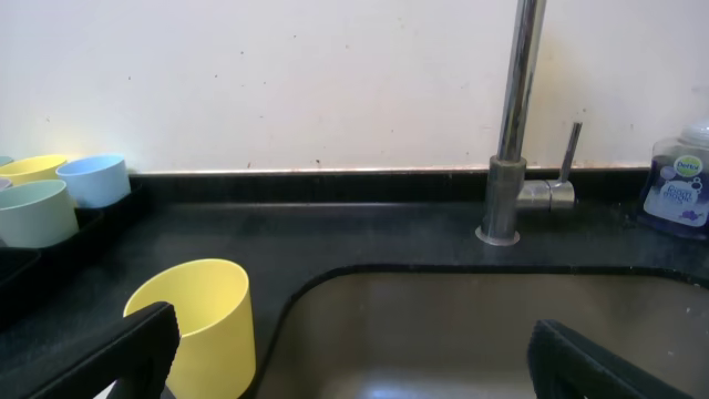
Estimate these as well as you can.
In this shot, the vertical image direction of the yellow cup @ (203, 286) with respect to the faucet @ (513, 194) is down.
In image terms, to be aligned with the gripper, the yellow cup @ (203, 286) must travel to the right.
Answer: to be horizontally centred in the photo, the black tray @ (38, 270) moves right.
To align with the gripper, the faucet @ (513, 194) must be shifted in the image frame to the left.
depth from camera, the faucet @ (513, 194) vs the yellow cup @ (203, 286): farther
